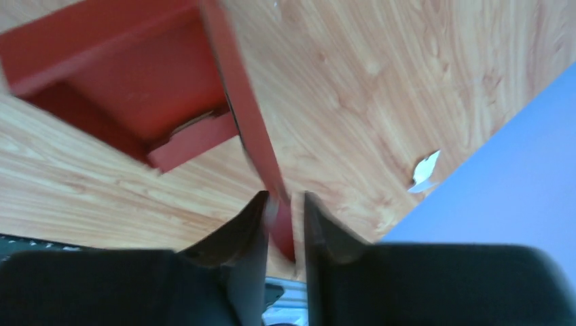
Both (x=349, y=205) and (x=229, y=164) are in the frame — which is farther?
(x=349, y=205)

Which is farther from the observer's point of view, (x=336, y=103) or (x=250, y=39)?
(x=336, y=103)

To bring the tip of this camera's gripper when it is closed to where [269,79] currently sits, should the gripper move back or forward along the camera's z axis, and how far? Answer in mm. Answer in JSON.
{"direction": "forward", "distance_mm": 91}

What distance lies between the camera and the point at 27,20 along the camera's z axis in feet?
0.498

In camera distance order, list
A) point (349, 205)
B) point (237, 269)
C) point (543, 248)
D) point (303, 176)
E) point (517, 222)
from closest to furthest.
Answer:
1. point (237, 269)
2. point (303, 176)
3. point (349, 205)
4. point (543, 248)
5. point (517, 222)

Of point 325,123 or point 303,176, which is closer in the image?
point 325,123

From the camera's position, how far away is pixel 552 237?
1.513 ft

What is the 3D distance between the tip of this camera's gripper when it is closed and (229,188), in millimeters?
154

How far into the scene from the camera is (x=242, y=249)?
2.90 inches

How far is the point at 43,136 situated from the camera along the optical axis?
187mm

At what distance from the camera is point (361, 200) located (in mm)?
437

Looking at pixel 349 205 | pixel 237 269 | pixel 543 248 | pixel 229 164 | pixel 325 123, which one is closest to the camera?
pixel 237 269

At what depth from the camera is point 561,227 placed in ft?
1.507

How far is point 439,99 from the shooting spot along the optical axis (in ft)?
1.226

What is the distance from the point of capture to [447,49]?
0.322 meters

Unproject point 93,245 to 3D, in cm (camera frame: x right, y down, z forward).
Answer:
(-17.1, 7.5, 25.8)

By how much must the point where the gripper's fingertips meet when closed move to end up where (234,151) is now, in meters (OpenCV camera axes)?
(-0.040, -0.027, 0.120)

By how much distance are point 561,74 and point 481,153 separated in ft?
0.633

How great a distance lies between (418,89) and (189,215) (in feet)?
0.954

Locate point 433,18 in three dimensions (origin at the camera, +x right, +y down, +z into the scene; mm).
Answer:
(147, -141, 285)

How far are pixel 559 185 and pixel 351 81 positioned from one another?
0.453 m

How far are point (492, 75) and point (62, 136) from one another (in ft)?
1.614

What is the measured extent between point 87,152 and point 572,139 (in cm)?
69.4

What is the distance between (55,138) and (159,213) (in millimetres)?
109

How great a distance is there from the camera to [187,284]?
4.0 cm

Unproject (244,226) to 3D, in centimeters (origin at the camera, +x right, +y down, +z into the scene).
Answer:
(-1.3, 2.1, 9.4)

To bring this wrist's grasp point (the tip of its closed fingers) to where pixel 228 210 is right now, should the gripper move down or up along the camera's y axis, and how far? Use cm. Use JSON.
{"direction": "down", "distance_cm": 3.4}
